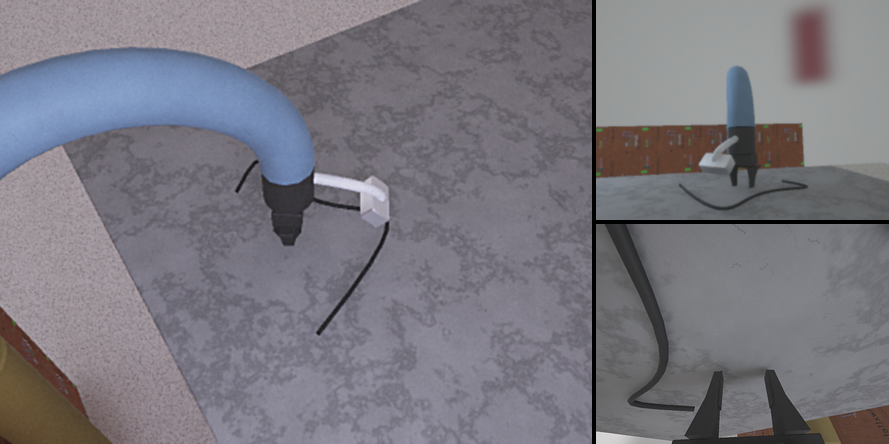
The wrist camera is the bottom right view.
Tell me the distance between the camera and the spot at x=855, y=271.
around 0.060 m
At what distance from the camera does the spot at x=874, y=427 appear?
around 0.341 m
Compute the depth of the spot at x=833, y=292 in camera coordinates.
around 0.067 m
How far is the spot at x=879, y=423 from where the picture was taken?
around 0.341 m
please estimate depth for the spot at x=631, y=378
around 0.121 m
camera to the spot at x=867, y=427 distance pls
around 0.349 m
